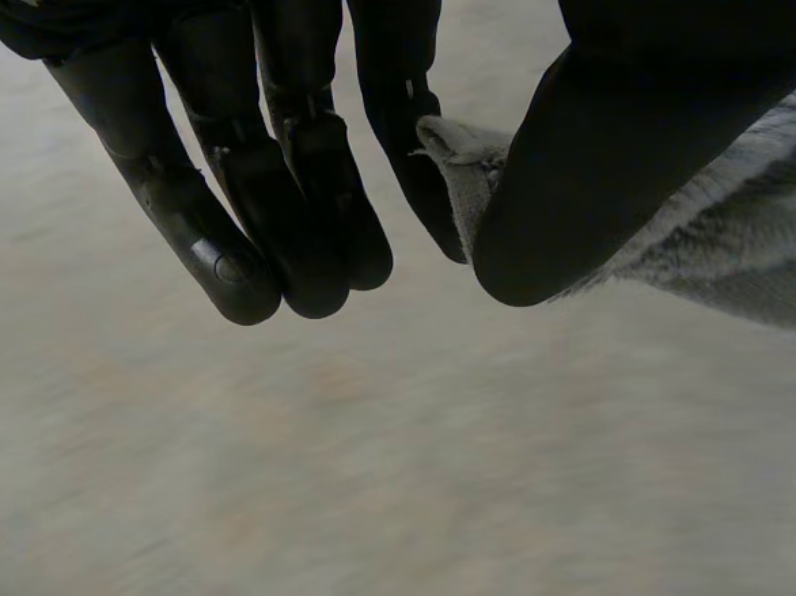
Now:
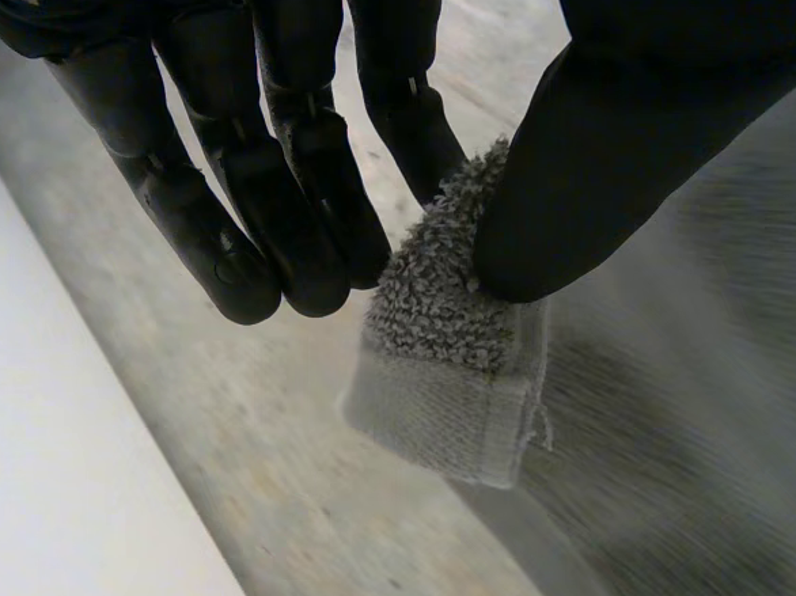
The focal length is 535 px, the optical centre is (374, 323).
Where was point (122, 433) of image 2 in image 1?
out of view
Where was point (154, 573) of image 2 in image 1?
out of view
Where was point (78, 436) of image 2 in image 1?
out of view
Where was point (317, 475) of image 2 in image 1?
[44, 465]
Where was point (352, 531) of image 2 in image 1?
[97, 510]
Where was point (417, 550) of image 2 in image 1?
[169, 505]
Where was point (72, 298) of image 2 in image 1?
out of view
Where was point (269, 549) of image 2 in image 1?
[12, 562]
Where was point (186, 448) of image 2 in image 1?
out of view
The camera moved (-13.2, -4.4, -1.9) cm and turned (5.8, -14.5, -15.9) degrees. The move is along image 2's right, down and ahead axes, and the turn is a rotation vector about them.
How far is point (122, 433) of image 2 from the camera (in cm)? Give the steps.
Match in image 1: out of view, so can't triangulate
Depth ~ 56.6 cm
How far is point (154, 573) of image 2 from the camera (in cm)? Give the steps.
Match in image 1: out of view, so can't triangulate
Depth ~ 46.4 cm
